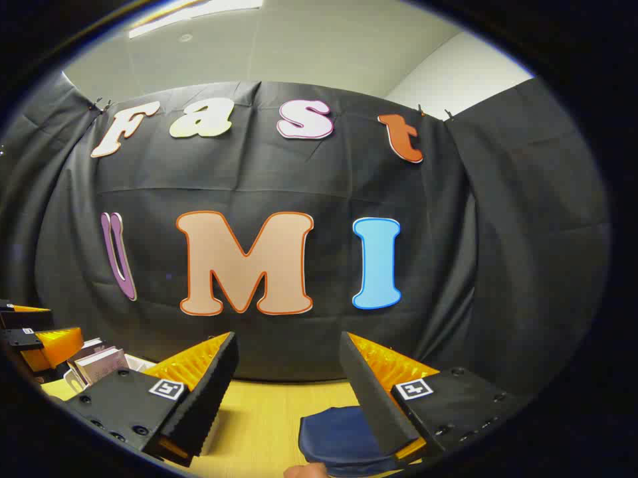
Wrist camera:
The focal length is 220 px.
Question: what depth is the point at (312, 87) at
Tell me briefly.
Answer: The estimated depth of the point at (312, 87) from the camera is 0.661 m.

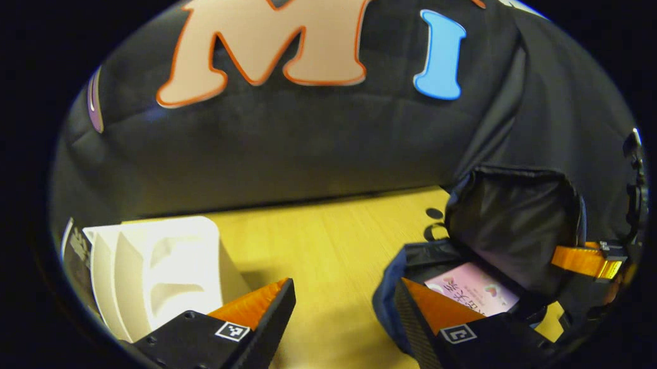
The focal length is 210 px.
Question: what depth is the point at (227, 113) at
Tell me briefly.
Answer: The estimated depth of the point at (227, 113) from the camera is 0.298 m.

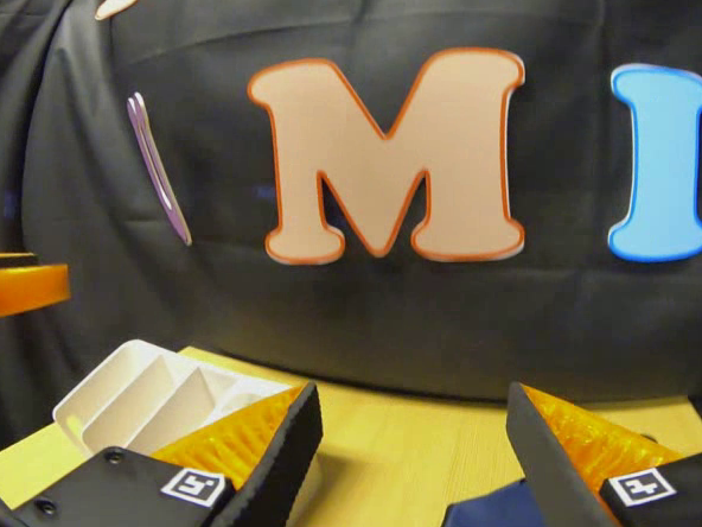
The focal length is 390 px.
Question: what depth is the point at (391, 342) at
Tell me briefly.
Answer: The estimated depth of the point at (391, 342) from the camera is 0.596 m.

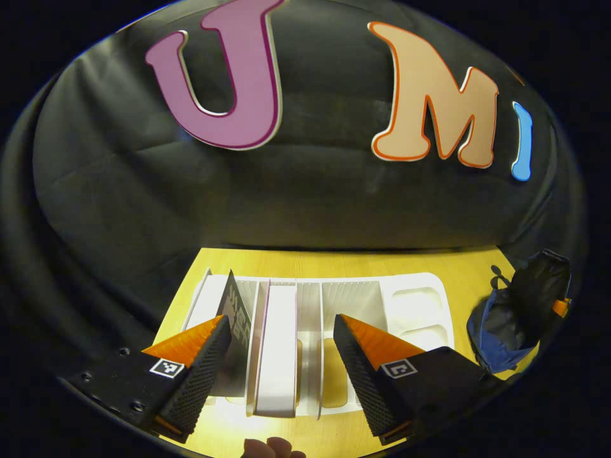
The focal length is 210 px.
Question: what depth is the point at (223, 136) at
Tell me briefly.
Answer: The estimated depth of the point at (223, 136) from the camera is 0.278 m.

